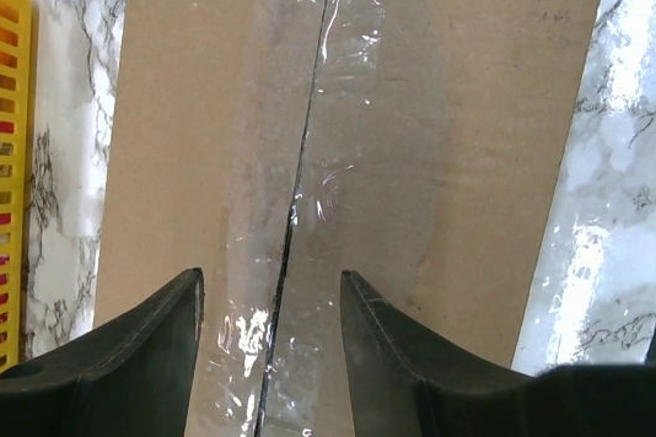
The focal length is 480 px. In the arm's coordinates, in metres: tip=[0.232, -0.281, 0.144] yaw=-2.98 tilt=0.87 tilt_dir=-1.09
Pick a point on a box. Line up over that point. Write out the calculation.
Box: at (449, 141)
Going straight down, the gripper lands at: (296, 269)
Offset right in the image ≈ 0.052 m
Offset up in the image ≈ 0.043 m
Image right, in the arm's axes = (cos(yaw), sin(yaw)) = (cos(-2.98), sin(-2.98)) = (-0.987, -0.161)
Image up, in the arm's axes = (-sin(yaw), cos(yaw)) = (0.161, -0.987)
Move = offset right × image right + offset up × image up = 0.052 × (-0.987, -0.161) + 0.043 × (0.161, -0.987) = (-0.044, -0.051) m
Target = tip + move = (0.232, -0.281) + (-0.044, -0.051) = (0.188, -0.332) m
Length of the move = √((-0.044)² + (-0.051)²) = 0.067 m
Lined up to begin with (within 0.02 m)? 0.067 ≥ 0.02, so no
